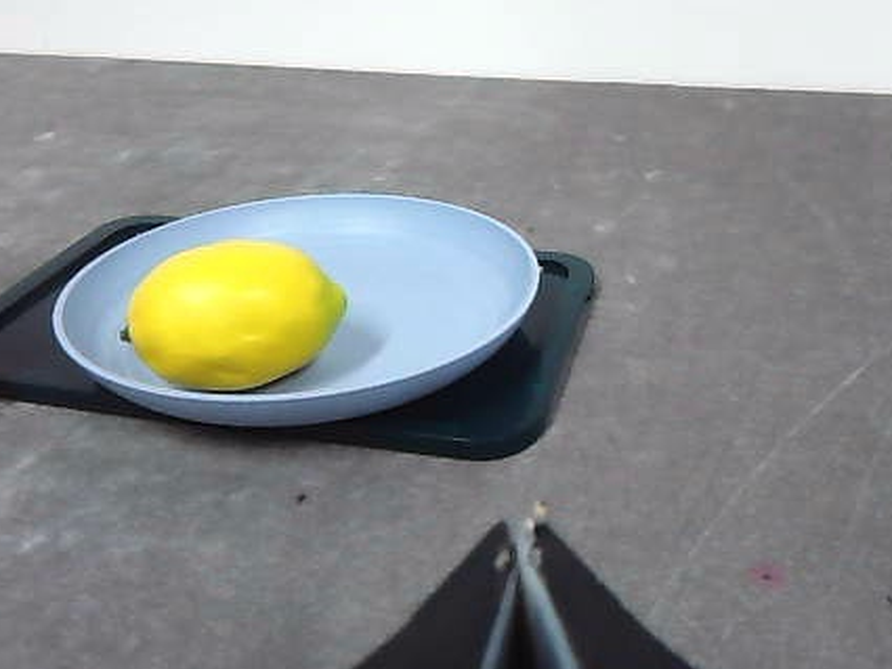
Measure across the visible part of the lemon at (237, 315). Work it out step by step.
Actual size ≈ 7.9 cm
Endpoints: (124, 315), (343, 315)
Apparent size = 343 − 124 = 219 px
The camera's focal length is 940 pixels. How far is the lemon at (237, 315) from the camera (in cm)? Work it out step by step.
Distance = focal length × actual size / apparent size = 940 × 7.9 / 219 = 33.9 cm
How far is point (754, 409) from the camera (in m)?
0.38
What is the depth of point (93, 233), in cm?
50.3
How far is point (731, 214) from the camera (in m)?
0.54
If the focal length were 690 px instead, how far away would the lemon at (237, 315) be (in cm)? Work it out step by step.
Distance = focal length × actual size / apparent size = 690 × 7.9 / 219 = 24.9 cm
